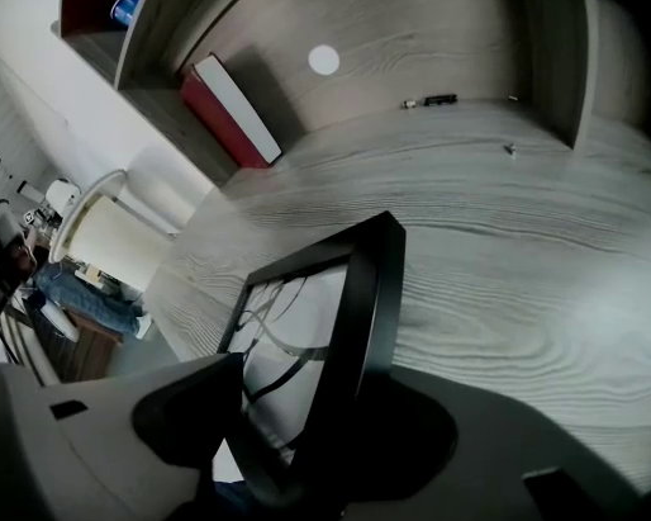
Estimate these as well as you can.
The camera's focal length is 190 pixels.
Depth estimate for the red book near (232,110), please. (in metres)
approximately 0.242 m
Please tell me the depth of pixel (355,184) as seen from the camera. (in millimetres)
approximately 206 mm
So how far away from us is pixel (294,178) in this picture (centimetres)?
approximately 27.4 cm
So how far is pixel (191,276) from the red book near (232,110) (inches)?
approximately 11.1 in
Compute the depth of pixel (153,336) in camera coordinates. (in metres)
approximately 1.100 m
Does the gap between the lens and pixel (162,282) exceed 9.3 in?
yes
